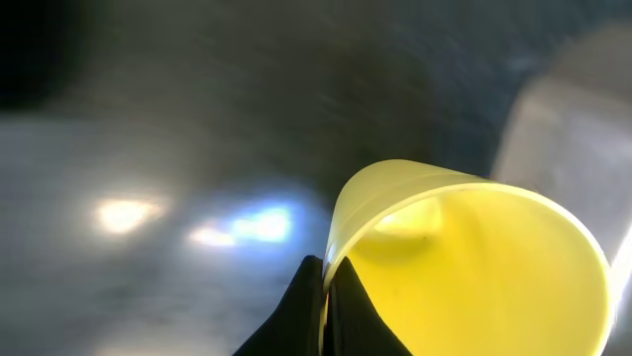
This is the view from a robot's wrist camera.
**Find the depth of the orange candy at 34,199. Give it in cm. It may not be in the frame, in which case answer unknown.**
unknown

**Camera distance of the spot at pixel 201,178 (cm)?**
around 16.1 cm

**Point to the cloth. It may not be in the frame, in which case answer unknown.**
unknown

**How far from the camera would you say the spot at pixel 44,254 is (cm)?**
around 15.5 cm

**What's the camera depth reading for the yellow cup at 463,263 (cm)? It may not be in the frame, in which case answer unknown.**
around 12.2 cm

